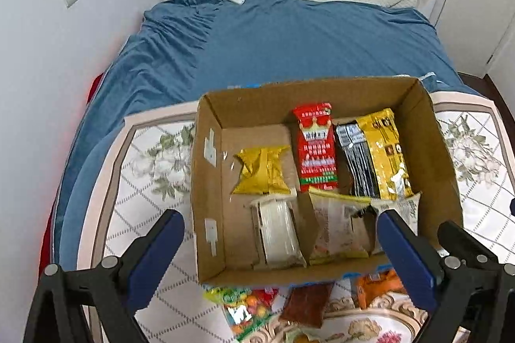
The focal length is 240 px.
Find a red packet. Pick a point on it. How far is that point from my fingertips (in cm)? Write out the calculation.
Where the fingertips would meet: pixel (276, 200), depth ~ 13.1 cm
Red packet: pixel (315, 139), depth ~ 35.8 cm
Forward = object depth - fingertip depth = 35.8 - 13.1 = 22.7 cm
Right of the fingertips ~ 5.7 cm
Down from the fingertips ~ -3.1 cm
Distance = sqrt(forward**2 + right**2 + down**2) = sqrt(22.7**2 + 5.7**2 + (-3.1)**2) = 23.6 cm
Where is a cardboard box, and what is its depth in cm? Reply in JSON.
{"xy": [235, 120], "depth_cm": 38.1}
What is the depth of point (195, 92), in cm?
72.9
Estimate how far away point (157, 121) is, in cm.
41.2
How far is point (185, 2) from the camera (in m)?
1.005
